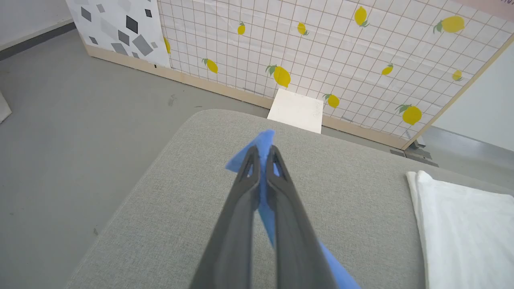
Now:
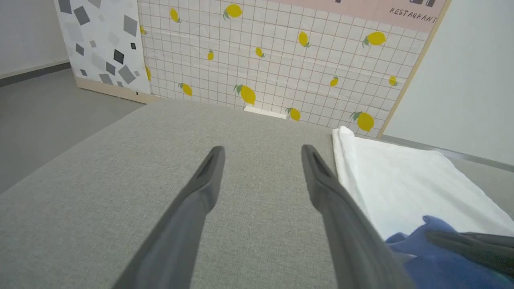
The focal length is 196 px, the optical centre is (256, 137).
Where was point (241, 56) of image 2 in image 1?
[278, 32]
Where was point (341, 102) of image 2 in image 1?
[390, 92]
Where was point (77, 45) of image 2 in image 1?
[82, 8]
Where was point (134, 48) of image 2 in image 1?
[149, 15]
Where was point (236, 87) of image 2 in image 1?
[269, 68]
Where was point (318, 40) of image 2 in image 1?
[379, 20]
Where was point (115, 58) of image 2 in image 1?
[127, 26]
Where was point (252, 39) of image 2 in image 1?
[295, 12]
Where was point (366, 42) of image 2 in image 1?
[439, 28]
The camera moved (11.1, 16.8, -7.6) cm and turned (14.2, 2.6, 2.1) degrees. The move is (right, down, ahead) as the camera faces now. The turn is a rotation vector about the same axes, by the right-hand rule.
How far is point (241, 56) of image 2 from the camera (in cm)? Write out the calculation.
Match in image 1: (278, 32)
Lens distortion: small
Corrected for the turn = (278, 32) rotated by (-14.2, -2.6, -2.1) degrees = (265, 88)
Disparity in y = 88 - 56 = 32 px
Pixels from centre = 88 - 137 = -49 px
Depth = (focal length · move down - pixels from centre · move ahead) / disparity = (196 · 16.8 - (-49) · (-7.6)) / 32 = (3292.8 - 372.4) / 32 = 2920.4 / 32 = 91.3 cm
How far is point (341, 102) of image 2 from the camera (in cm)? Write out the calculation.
Match in image 1: (390, 92)
Lens distortion: small
Corrected for the turn = (390, 92) rotated by (-14.2, -2.6, -2.1) degrees = (373, 137)
Disparity in y = 137 - 102 = 35 px
Pixels from centre = 137 - 137 = 0 px
Depth = (focal length · move down - pixels from centre · move ahead) / disparity = (196 · 16.8 - 0 · (-7.6)) / 35 = (3292.8 - 0) / 35 = 3292.8 / 35 = 94.1 cm
